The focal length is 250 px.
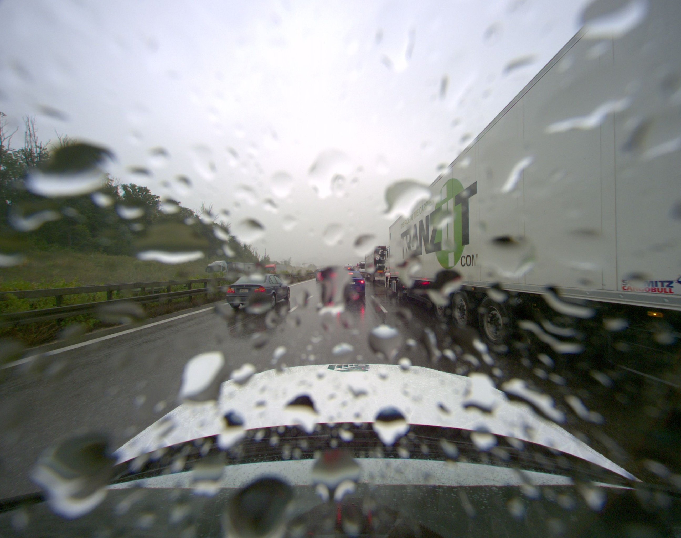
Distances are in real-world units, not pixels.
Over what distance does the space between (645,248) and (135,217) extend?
105m

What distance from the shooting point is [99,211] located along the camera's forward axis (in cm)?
5963

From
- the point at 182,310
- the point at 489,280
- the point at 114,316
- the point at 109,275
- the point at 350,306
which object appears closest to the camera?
the point at 489,280

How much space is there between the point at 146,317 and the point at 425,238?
31.6 feet

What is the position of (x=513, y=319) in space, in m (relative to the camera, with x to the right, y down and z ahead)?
(2.58, 0.78, 3.92)

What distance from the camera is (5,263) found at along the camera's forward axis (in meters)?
26.5

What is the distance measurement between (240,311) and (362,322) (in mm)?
6512

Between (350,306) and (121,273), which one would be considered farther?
(121,273)

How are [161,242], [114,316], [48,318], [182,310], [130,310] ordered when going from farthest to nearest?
[161,242], [182,310], [130,310], [114,316], [48,318]

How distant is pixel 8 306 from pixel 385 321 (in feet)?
79.1

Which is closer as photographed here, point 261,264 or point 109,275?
point 261,264

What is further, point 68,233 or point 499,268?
point 68,233

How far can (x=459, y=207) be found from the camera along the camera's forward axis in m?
5.66

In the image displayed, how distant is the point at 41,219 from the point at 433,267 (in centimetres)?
7344

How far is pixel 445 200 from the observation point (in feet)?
21.4

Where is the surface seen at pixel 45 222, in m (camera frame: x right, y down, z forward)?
(-57.50, -8.52, 48.95)

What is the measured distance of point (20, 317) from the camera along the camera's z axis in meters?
5.53

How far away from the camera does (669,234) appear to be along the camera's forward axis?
1904 millimetres

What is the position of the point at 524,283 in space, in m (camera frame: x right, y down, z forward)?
(2.52, 0.22, 3.58)

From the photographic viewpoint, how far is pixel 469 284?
5089mm

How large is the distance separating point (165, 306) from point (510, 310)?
11342 mm

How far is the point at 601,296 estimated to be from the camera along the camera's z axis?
8.13 feet

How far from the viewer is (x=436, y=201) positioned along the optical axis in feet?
23.7
